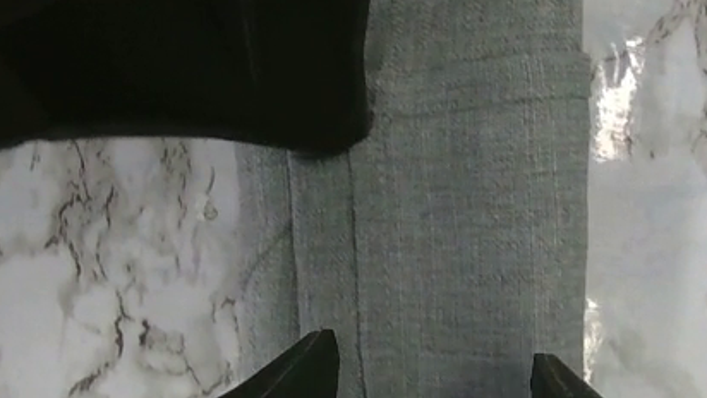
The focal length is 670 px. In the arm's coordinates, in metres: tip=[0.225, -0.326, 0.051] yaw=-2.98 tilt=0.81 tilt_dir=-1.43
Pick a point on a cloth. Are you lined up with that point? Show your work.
Cloth: pixel (435, 247)
Going straight down, the gripper lands at: (429, 348)
Error right in the picture ≈ 0.001 m
Error up in the picture ≈ 0.027 m
Picture right, in the arm's axes = (cos(yaw), sin(yaw)) = (cos(-2.98), sin(-2.98)) = (-0.987, -0.161)
Picture up, in the arm's axes = (-sin(yaw), cos(yaw)) = (0.161, -0.987)
Move = error right · picture right + error up · picture up = 0.001 · (-0.987, -0.161) + 0.027 · (0.161, -0.987) = (0.003, -0.027) m
New position = tip + move = (0.225, -0.326) + (0.003, -0.027) = (0.228, -0.353) m
Length of the move = √(0.003² + (-0.027)²) = 0.027 m
Lined up (within 0.02 m)? 0.027 ≥ 0.02, so no
